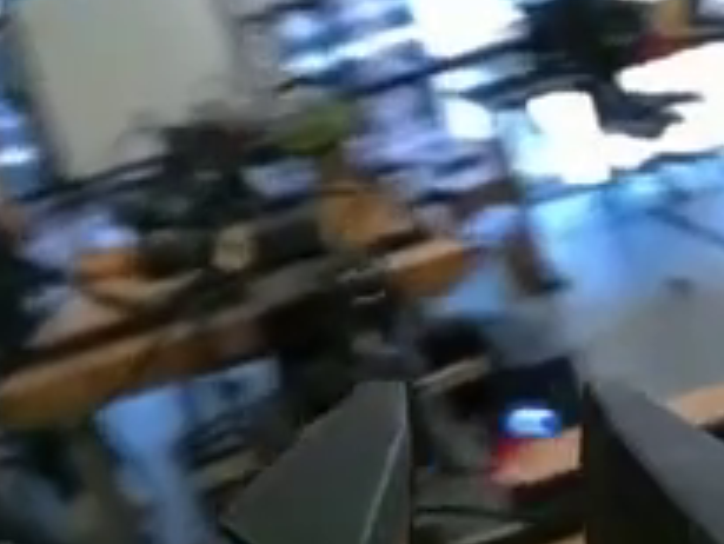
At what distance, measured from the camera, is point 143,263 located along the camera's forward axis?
1.965 meters

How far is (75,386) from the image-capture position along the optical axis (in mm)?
1741

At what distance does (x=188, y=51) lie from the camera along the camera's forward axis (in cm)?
352.5

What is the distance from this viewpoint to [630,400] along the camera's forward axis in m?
0.099

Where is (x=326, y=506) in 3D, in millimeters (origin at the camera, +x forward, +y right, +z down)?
(78, -2, 16)

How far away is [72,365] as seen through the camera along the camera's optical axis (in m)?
1.779

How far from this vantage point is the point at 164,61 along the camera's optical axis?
3.517 m

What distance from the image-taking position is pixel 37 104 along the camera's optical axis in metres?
3.468

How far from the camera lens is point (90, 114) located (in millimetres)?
3493

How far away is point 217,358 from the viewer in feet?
5.635
